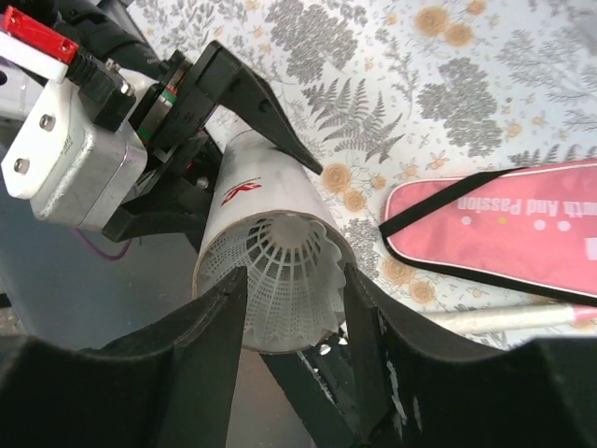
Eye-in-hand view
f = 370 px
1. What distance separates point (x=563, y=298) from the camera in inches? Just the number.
15.9
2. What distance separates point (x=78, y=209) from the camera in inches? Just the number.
5.3
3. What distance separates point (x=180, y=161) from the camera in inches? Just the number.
9.7
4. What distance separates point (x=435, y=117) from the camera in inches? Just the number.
18.5
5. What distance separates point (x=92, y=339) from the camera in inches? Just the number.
24.4
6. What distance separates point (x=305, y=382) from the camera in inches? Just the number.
20.0
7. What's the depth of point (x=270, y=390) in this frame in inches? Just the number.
20.5
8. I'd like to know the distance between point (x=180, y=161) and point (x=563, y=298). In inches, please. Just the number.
16.7
